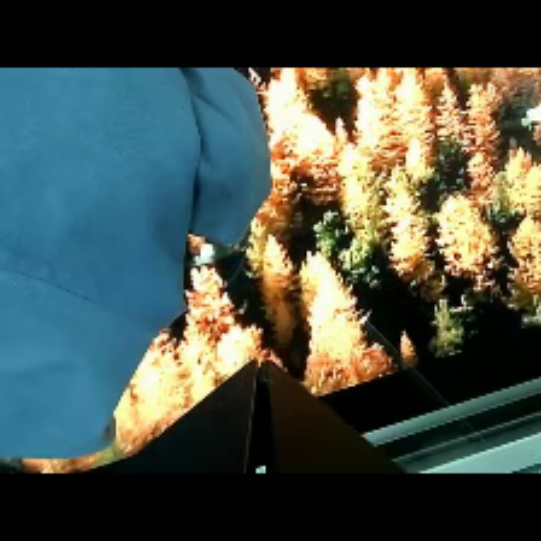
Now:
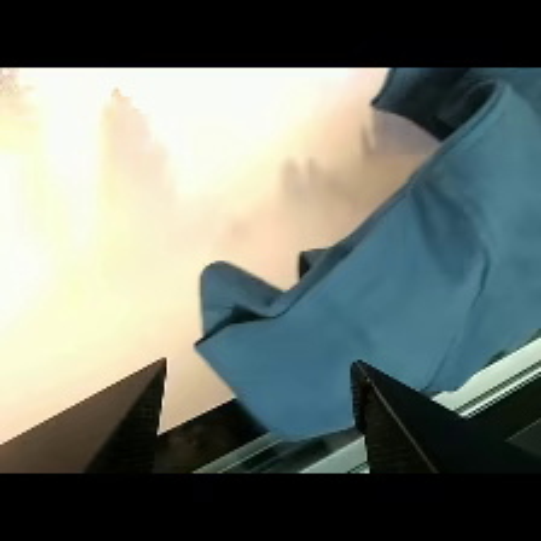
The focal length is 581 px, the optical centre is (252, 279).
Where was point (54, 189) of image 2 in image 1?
[381, 115]
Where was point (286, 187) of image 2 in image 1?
out of view
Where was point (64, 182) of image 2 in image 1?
[389, 109]
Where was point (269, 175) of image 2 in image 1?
out of view
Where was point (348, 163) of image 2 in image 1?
out of view
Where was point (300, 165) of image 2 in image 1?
out of view
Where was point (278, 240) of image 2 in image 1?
out of view
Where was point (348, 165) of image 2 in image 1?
out of view
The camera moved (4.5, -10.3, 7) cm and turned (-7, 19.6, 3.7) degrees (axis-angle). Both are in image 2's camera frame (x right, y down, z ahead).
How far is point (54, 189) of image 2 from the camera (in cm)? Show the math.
In image 1: (381, 115)
Lens distortion: small
Without the rotation = (381, 115) rotated by (7, -19.6, -3.7) degrees = (167, 36)
Parallax in y = 36 - 189 = -153 px
Pixels from centre = 36 - 279 = -243 px
Depth = (focal length * move down - pixels from centre * move ahead) / parallax = (581 * (-10.3) - (-243) * 7) / (-153) = (-5984.3 - (-1701)) / (-153) = -4283.3 / (-153) = 28.0 cm
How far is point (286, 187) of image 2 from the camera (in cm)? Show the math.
In image 1: out of view, so can't triangulate
Depth by eye: about 33.6 cm
